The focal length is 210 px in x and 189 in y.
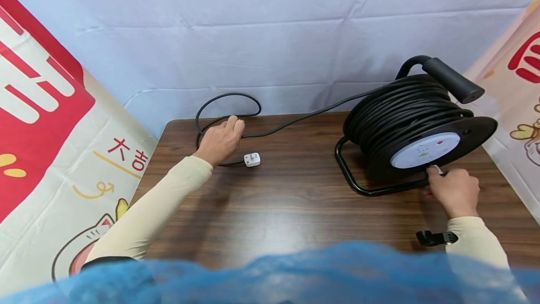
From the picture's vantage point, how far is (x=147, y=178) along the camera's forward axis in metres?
0.666

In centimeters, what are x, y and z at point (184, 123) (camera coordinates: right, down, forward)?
(-34.9, -12.9, 84.3)

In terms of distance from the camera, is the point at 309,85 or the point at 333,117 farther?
the point at 333,117

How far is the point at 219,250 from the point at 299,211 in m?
0.222

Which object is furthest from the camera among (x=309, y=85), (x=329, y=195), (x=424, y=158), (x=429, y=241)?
(x=309, y=85)

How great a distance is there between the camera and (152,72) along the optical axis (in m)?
0.604

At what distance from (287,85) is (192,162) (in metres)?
0.380

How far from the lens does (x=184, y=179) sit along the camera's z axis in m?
0.406

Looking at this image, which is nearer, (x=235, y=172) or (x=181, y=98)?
(x=235, y=172)

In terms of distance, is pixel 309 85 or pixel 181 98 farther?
pixel 181 98

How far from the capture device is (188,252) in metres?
0.505

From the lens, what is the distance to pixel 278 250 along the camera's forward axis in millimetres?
487

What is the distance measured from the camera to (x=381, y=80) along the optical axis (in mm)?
605

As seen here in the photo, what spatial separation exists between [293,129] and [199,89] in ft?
1.107

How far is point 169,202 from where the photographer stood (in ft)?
1.248

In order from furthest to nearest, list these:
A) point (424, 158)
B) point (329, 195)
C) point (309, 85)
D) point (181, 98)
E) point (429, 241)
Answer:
point (181, 98), point (309, 85), point (329, 195), point (424, 158), point (429, 241)

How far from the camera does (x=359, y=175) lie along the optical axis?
573mm

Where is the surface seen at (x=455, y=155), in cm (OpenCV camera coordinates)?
(39.5, 0.9, 45.5)

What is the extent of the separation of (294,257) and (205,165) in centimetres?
30.3

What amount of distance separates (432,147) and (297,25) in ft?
1.291

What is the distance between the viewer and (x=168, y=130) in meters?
0.823

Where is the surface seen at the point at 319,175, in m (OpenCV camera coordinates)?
(0.141, 0.074, 0.598)

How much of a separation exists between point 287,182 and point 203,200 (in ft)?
0.809
